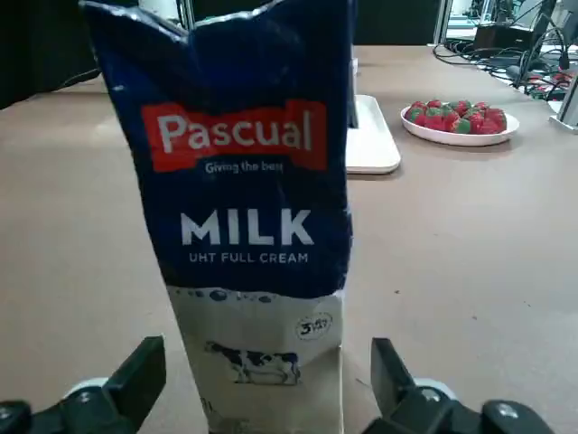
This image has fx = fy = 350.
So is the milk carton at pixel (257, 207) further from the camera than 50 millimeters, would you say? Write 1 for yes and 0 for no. 1
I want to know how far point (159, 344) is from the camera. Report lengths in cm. 13.6
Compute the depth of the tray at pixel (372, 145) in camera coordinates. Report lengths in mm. 527
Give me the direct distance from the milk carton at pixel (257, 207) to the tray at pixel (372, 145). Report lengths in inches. 17.9
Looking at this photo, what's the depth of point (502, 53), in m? 1.148
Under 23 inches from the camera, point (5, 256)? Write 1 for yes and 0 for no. 1
